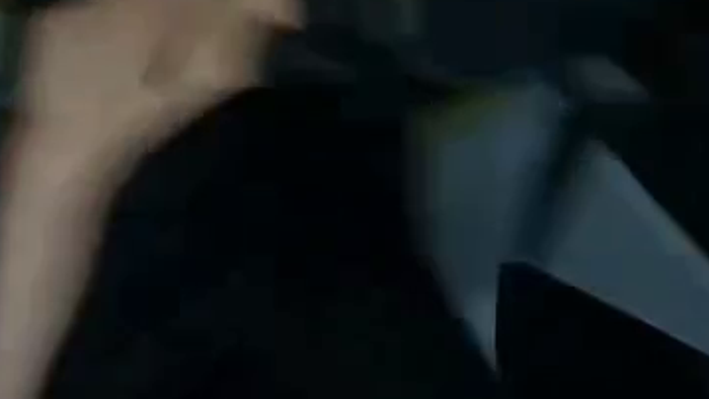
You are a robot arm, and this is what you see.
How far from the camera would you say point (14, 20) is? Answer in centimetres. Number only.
59.3

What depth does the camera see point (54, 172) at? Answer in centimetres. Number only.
50.6

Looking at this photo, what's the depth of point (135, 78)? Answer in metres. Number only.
0.523

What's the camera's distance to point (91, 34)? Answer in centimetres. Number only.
56.2

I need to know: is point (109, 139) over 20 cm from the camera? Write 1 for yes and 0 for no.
1

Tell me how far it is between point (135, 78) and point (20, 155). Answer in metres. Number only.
0.119

